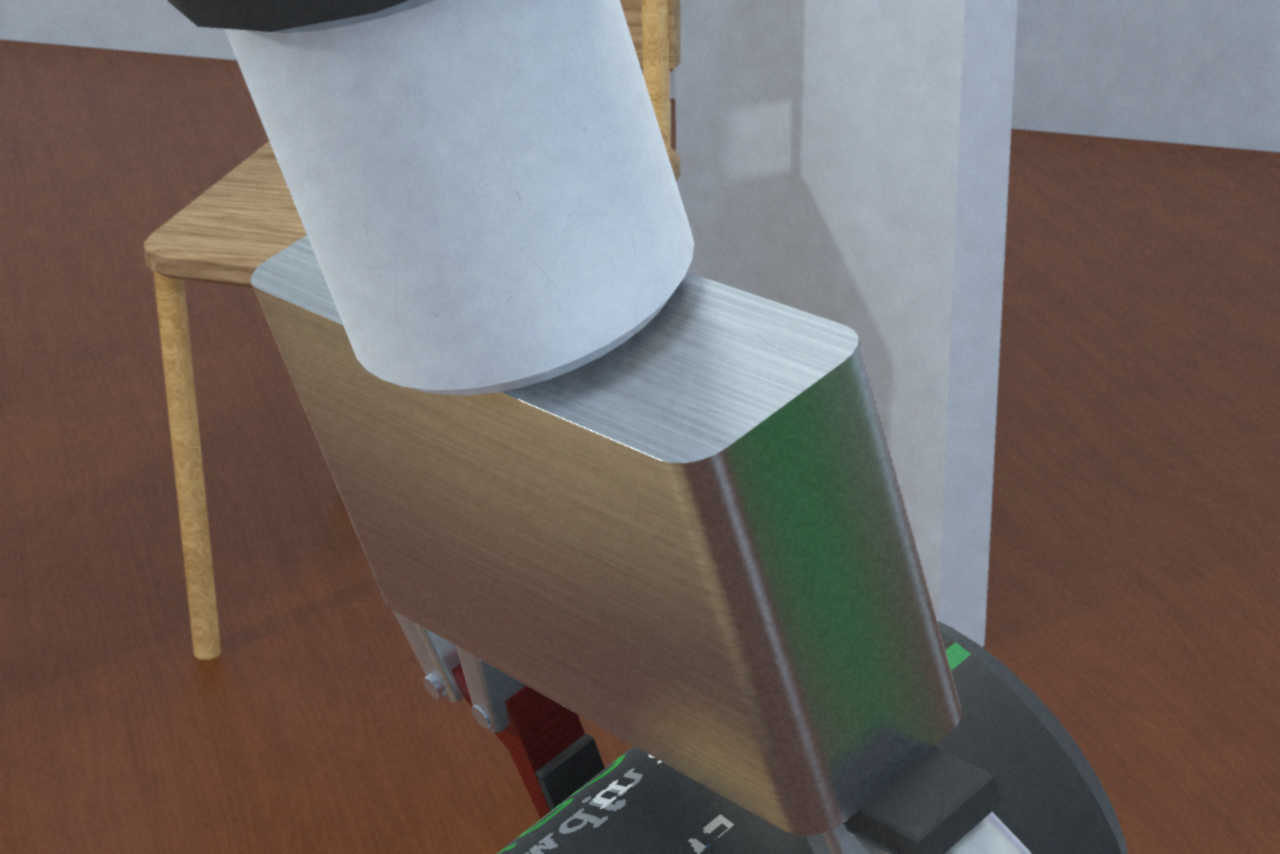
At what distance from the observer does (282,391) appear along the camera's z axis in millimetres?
3262

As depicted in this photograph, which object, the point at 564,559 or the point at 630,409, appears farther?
the point at 564,559

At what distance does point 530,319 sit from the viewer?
0.341m

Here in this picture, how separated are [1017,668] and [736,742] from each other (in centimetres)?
232.8

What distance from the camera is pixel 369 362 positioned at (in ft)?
1.170

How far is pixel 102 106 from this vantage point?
13.967ft

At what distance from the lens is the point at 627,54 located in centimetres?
34.3

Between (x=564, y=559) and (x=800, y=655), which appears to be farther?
(x=564, y=559)

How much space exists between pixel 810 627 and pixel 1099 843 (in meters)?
0.105

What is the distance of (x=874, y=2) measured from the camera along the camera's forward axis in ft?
8.407

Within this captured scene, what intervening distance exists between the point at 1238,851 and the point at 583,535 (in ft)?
6.914

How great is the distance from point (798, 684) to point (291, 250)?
0.116 m

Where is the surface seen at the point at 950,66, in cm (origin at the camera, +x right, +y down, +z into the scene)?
(28.9, -33.6, 240.8)

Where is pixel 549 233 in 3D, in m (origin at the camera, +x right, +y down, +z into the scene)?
(-0.012, -0.025, 0.336)

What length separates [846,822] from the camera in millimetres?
363

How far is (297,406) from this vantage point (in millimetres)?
3222

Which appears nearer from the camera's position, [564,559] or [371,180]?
[371,180]

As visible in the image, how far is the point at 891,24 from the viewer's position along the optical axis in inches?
99.58

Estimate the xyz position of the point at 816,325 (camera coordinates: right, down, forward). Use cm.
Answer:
(2.3, -1.3, 34.1)

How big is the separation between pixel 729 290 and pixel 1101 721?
89.05 inches

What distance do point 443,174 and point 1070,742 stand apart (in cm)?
16.1
